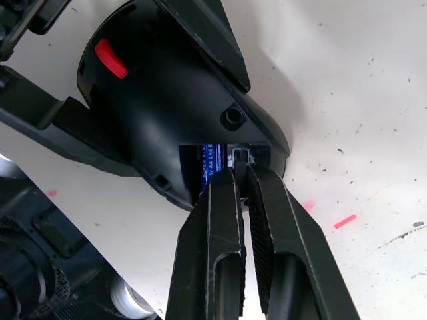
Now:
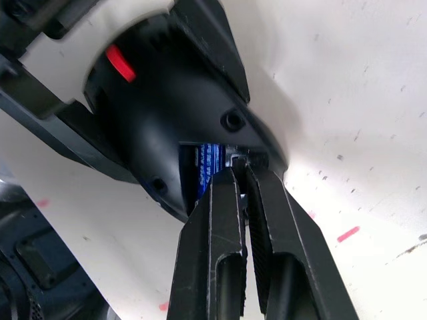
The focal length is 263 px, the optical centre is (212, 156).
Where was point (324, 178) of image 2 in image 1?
[324, 170]
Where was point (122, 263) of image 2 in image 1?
[132, 245]
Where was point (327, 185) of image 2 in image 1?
[326, 177]
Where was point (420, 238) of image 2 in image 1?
[414, 225]
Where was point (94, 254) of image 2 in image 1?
[105, 238]
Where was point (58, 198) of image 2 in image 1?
[66, 188]
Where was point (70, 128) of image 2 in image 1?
[68, 136]
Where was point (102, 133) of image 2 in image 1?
[101, 134]
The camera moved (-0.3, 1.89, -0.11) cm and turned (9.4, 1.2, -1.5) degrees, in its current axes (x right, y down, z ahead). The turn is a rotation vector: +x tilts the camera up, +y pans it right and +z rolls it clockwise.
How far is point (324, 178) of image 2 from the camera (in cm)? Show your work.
Same point in image 1: (324, 170)
Lens distortion: small
Corrected for the turn = (324, 170) rotated by (-9.4, -1.2, 1.5) degrees = (319, 217)
Shift in y = 217 - 178 = 39 px
Pixels from centre = 217 - 156 = 61 px
Depth = (focal length * move down - pixels from centre * move ahead) / shift = (263 * 1.89 - 61 * (-0.11)) / 39 = (497.07 - (-6.71)) / 39 = 503.78 / 39 = 12.9 cm
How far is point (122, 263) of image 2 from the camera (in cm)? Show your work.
Same point in image 1: (132, 245)
Lens distortion: small
Corrected for the turn = (132, 245) rotated by (-9.4, -1.2, 1.5) degrees = (117, 295)
Shift in y = 295 - 263 = 32 px
Pixels from centre = 295 - 156 = 139 px
Depth = (focal length * move down - pixels from centre * move ahead) / shift = (263 * 1.89 - 139 * (-0.11)) / 32 = (497.07 - (-15.29)) / 32 = 512.36 / 32 = 16.0 cm
